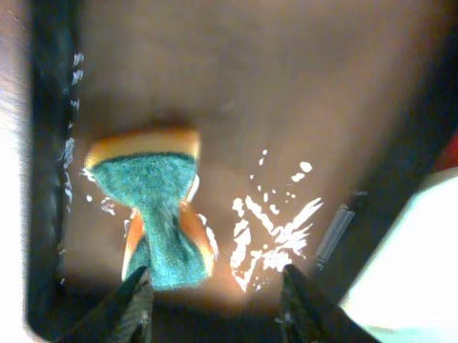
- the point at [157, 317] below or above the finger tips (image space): below
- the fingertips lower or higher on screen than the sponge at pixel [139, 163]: lower
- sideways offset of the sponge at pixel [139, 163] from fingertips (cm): 3.6 left
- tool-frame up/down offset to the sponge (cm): 1.1 up
